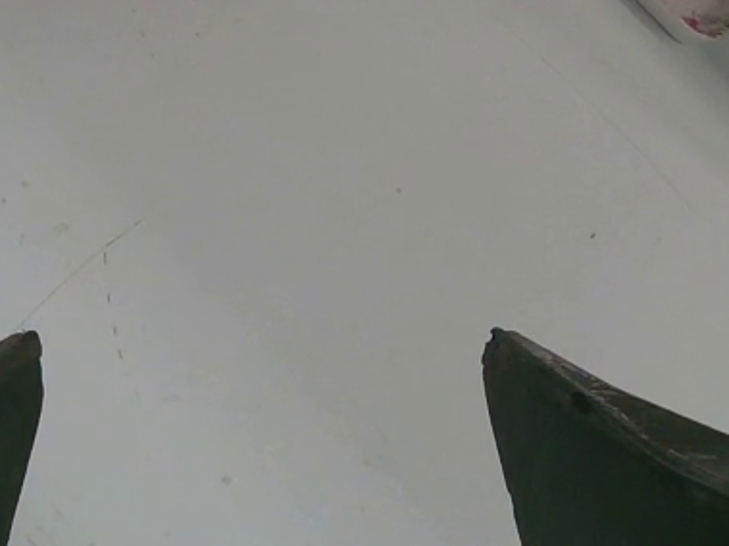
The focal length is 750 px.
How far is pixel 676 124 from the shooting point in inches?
20.77

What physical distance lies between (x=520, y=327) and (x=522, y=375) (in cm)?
29.2

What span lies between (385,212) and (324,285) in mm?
58

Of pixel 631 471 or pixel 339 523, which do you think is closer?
pixel 631 471

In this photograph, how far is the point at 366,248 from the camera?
1.304 feet

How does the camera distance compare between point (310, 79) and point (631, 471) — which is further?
point (310, 79)

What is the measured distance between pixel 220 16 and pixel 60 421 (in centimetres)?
23.8

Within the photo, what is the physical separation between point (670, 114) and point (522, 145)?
0.13m

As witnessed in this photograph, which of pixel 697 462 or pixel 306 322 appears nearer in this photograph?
pixel 697 462

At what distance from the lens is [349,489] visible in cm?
34.9

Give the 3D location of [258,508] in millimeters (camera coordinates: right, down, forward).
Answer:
(-47, 104, 329)

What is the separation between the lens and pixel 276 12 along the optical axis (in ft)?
1.41

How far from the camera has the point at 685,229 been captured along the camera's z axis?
1.626 ft

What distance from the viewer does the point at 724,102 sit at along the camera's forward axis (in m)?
0.56

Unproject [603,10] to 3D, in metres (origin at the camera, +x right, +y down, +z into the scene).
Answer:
(0.164, -0.183, 0.541)

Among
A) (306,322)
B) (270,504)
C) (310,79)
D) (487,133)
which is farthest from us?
(487,133)

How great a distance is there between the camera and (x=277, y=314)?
364 mm

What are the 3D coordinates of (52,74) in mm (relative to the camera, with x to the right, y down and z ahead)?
(-156, -100, 359)

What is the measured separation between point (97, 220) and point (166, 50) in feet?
0.35

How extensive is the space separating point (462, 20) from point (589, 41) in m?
0.10

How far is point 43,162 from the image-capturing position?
342 millimetres

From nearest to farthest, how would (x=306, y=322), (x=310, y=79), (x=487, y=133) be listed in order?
(x=306, y=322), (x=310, y=79), (x=487, y=133)

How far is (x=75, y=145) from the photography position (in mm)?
352
